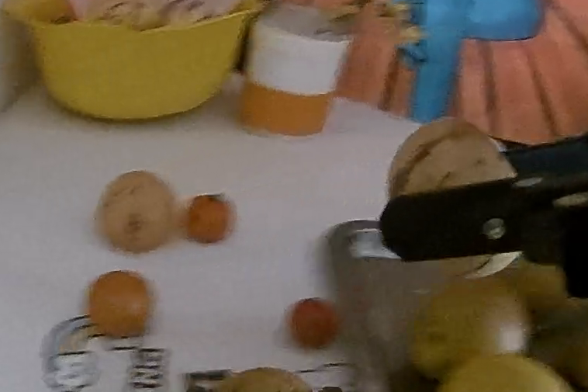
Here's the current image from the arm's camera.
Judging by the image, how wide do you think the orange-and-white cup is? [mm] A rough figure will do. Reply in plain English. In reality, the orange-and-white cup is 76 millimetres wide.
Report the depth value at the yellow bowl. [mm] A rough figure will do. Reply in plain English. The z-distance from the camera to the yellow bowl is 394 millimetres.
